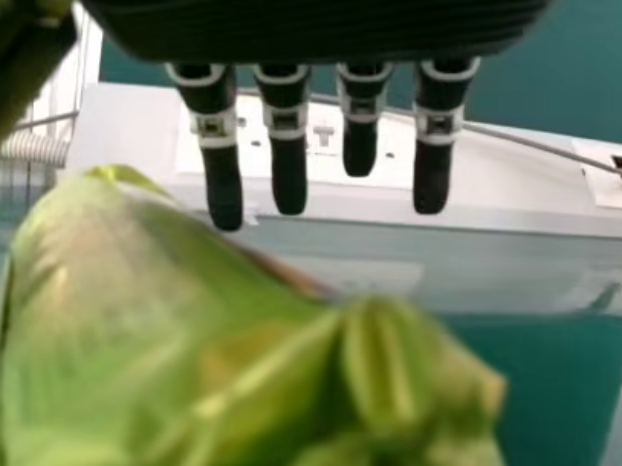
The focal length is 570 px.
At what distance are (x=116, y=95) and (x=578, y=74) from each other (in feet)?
1.571

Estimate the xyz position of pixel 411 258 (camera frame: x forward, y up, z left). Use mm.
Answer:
(403, -19, -71)

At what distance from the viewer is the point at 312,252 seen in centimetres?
38.9

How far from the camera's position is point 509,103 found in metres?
0.570

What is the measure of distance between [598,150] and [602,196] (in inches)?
2.65

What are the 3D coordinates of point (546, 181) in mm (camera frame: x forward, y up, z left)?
(512, 48, -220)

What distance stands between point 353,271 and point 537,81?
34.7 cm

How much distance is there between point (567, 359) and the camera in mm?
299

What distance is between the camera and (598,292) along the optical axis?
390 mm

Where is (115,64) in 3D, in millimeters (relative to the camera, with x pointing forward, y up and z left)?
(498, 154, 180)

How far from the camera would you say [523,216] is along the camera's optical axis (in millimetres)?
490

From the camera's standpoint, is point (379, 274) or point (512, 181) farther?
point (512, 181)

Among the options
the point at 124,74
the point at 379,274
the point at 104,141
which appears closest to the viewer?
the point at 379,274

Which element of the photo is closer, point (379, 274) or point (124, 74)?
point (379, 274)

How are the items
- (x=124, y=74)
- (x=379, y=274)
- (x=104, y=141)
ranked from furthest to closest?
(x=124, y=74), (x=104, y=141), (x=379, y=274)

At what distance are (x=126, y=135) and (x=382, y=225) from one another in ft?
0.720

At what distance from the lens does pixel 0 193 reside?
427mm

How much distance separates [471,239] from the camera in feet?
1.521

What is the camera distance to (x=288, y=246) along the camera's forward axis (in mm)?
395

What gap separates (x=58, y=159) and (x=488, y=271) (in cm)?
36.5

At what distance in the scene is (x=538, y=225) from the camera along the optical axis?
0.496 m

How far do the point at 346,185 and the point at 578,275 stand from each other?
19.6 cm
